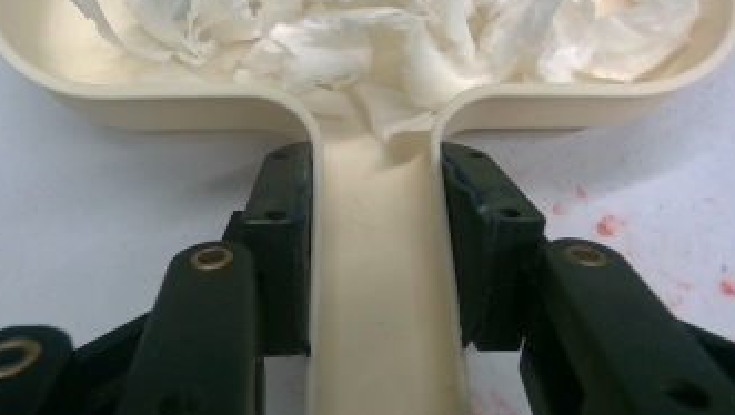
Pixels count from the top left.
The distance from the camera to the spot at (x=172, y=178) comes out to 12.4 centimeters.
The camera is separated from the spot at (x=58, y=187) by 12.2 centimeters.
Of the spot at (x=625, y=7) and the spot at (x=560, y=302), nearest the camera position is the spot at (x=560, y=302).
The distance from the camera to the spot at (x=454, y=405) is 8.2 centimeters.
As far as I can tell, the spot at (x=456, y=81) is 10.5 centimeters from the camera.
